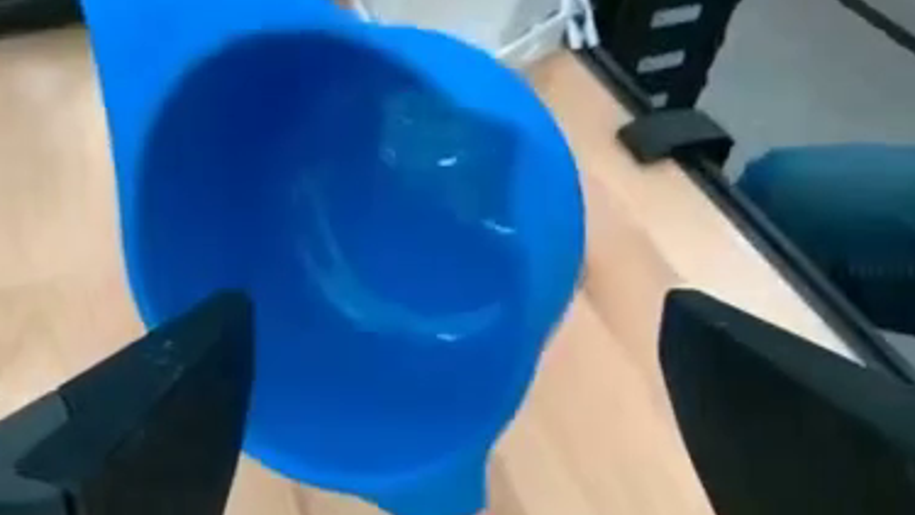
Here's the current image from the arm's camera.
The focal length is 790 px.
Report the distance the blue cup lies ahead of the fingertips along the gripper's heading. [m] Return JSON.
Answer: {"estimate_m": 0.048}
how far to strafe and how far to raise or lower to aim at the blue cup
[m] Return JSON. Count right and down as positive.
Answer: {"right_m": -0.017, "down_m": -0.009}
